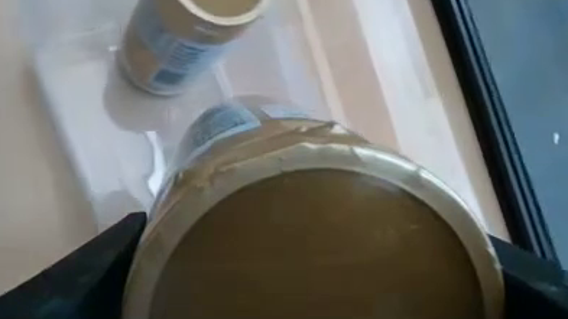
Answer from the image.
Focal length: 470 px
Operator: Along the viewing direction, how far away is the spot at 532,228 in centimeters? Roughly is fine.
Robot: 47 centimetres from the camera.
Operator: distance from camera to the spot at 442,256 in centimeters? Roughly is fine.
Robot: About 8 centimetres from the camera.
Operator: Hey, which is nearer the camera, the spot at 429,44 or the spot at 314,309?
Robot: The spot at 314,309 is nearer.
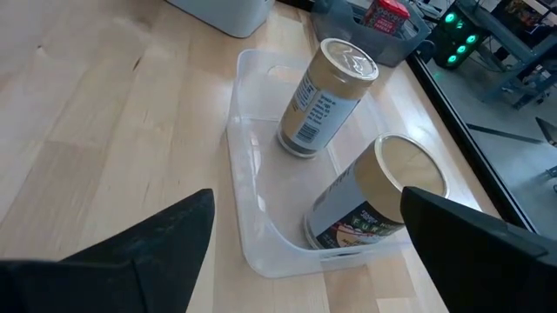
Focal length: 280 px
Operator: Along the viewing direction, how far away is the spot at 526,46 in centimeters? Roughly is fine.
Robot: 283 centimetres from the camera.
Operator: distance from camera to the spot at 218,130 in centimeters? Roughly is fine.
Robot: About 30 centimetres from the camera.
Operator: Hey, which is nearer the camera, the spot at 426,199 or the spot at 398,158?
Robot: The spot at 426,199 is nearer.
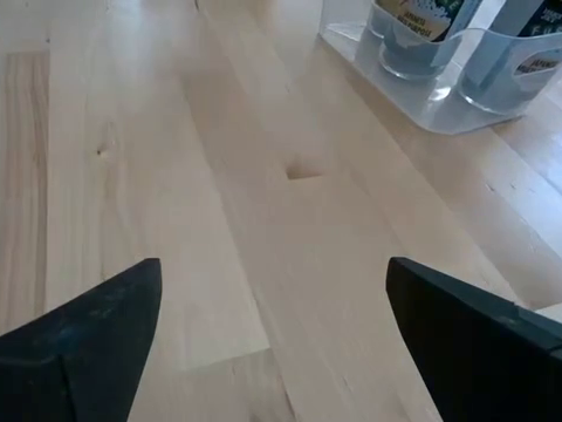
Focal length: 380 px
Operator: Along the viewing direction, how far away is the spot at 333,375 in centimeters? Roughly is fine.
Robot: 18 centimetres from the camera.
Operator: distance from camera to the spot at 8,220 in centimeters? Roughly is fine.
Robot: About 20 centimetres from the camera.
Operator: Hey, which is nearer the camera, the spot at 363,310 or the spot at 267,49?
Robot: The spot at 363,310 is nearer.
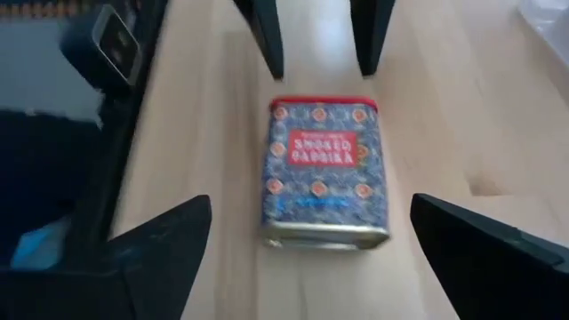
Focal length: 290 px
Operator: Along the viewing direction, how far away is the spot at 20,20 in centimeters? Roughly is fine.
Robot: 29 centimetres from the camera.
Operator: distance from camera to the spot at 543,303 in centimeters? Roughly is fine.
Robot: About 6 centimetres from the camera.
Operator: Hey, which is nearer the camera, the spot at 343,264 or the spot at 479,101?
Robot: The spot at 343,264 is nearer.
